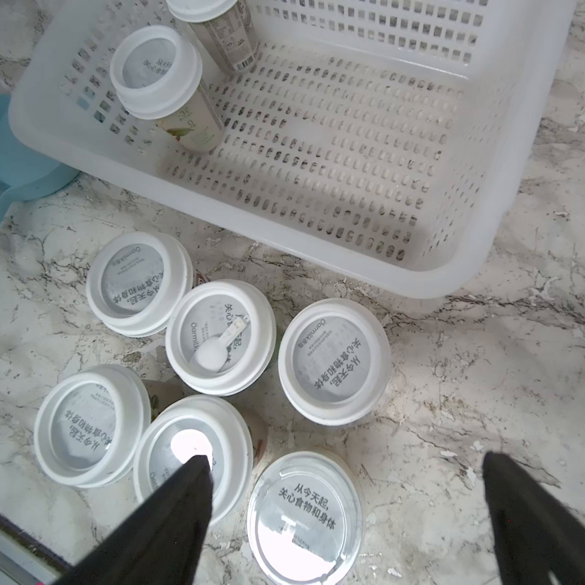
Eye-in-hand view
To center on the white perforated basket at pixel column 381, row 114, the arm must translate right.
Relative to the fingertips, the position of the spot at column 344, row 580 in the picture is lower.
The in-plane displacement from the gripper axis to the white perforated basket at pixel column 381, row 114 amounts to 0.037 m right and 0.088 m up.
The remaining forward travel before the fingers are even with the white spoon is 0.111 m.
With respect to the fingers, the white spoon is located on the left.
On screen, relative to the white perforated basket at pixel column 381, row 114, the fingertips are lower.
